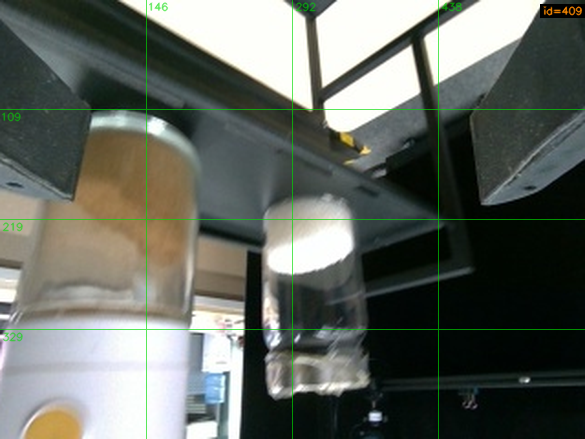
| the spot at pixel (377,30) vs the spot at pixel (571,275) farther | the spot at pixel (571,275) |
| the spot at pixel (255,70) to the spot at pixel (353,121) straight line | 18.6 cm |
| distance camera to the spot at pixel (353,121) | 65.1 cm |
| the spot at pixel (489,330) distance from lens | 116.4 cm |
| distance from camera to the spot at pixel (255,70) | 55.5 cm |
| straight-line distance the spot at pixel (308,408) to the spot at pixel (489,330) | 59.0 cm |
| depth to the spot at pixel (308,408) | 105.6 cm |
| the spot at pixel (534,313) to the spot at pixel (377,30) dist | 98.2 cm |
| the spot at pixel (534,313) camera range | 108.3 cm |
